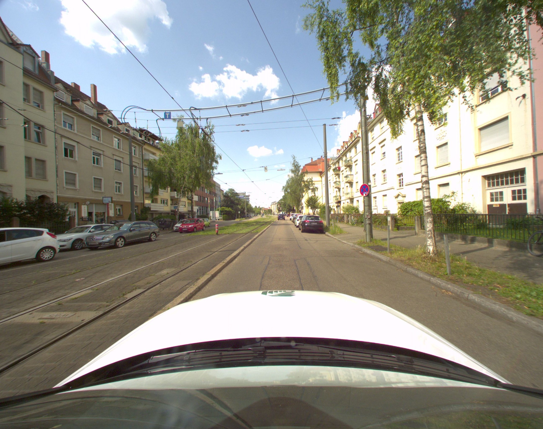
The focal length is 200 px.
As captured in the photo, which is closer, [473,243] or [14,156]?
[473,243]

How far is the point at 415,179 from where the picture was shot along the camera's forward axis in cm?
2024

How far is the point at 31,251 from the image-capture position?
7.83 meters

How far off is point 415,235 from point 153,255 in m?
12.9

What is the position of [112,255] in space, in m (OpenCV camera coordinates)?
(-6.71, 1.71, 8.36)

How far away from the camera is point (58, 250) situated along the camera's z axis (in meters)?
8.72

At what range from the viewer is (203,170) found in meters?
26.6

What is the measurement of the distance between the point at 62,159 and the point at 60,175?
1.72 meters

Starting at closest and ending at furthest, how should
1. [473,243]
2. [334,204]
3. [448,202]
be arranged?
[473,243]
[448,202]
[334,204]

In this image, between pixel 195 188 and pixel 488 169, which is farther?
pixel 195 188

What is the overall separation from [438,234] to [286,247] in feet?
23.8

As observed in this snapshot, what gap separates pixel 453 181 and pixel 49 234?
24611 mm

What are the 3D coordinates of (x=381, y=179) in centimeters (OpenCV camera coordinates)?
(1427, -444, 2727)

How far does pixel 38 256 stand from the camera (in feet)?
26.5

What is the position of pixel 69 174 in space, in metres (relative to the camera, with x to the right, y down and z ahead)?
(-23.05, -4.32, 22.69)

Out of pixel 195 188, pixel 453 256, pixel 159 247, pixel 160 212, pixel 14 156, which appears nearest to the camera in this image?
pixel 453 256

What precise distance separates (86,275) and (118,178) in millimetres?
30227

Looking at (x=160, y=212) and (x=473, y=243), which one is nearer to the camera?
(x=473, y=243)

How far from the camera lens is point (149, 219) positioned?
33298 mm

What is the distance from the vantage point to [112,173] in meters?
28.3

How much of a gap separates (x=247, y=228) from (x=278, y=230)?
13.6 ft

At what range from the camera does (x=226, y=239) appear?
12.2 metres

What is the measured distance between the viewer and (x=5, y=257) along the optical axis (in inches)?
280
